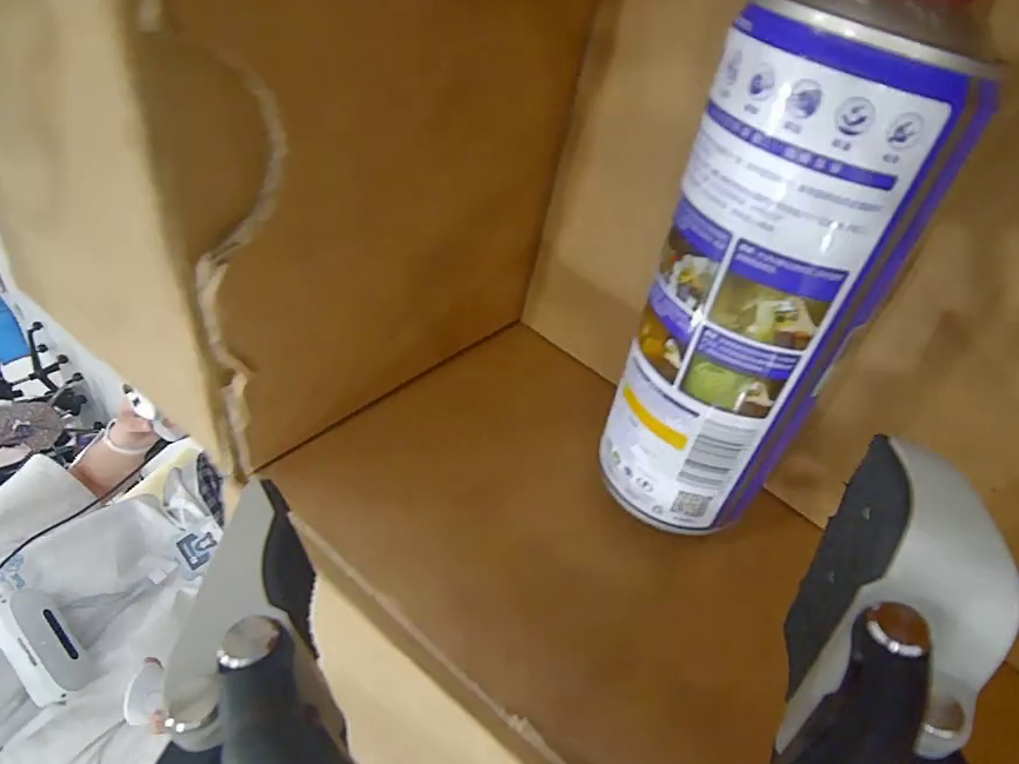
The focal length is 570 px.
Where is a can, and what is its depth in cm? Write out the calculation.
Location: (786, 264)
Endpoints: (704, 108), (922, 234)
Size in pixels = √((922 - 704)² + (234 - 108)²) = 252 px
Real size ≈ 6.1 cm
Distance from the camera = focal length × real size / size in pixels = 570 × 6.1 / 252 = 13.8 cm
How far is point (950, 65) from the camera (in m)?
0.103
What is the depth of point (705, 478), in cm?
19.0
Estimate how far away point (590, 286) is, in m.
0.254
